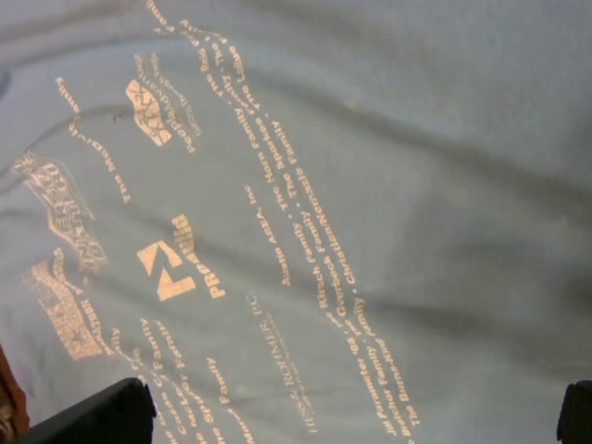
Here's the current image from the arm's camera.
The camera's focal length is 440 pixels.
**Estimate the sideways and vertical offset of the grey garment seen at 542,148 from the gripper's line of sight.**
Right: 0.065 metres / up: 0.037 metres.

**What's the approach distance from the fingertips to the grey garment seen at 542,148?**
About 0.083 metres.

